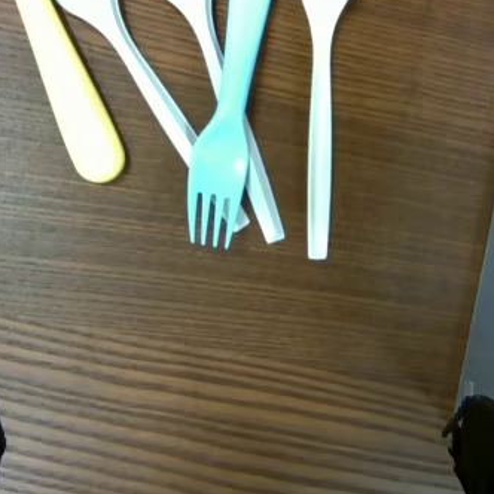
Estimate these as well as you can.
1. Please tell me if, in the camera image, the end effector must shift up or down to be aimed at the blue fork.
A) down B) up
B)
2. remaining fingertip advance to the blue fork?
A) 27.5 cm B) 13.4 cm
B)
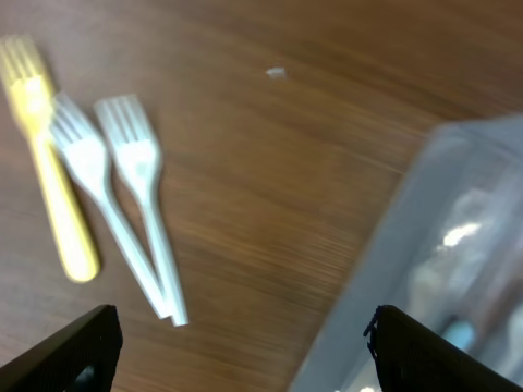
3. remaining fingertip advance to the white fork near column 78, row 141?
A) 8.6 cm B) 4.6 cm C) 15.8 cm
C)
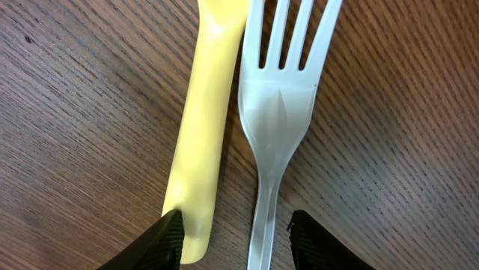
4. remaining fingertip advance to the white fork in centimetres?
1.1 cm
